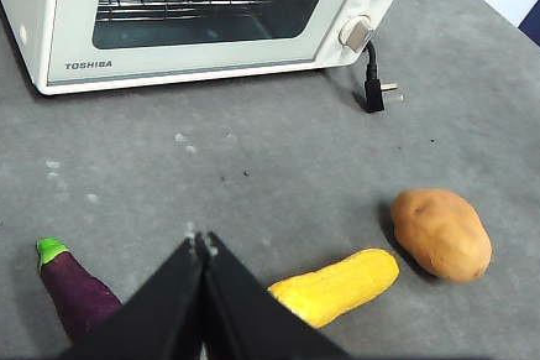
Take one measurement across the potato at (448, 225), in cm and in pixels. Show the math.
Physical size ≈ 6.8 cm
Edges: (415, 259), (470, 204)
Apparent size = √((470 - 415)² + (259 - 204)²) = 78 px
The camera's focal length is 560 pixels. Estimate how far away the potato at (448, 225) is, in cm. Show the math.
Depth = focal length × physical size / apparent size = 560 × 6.8 / 78 = 48.8 cm
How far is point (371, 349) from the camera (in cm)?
43.0
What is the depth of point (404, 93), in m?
0.69
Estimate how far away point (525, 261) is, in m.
0.55
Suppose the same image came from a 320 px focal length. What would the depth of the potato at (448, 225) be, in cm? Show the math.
Depth = focal length × physical size / apparent size = 320 × 6.8 / 78 = 27.9 cm
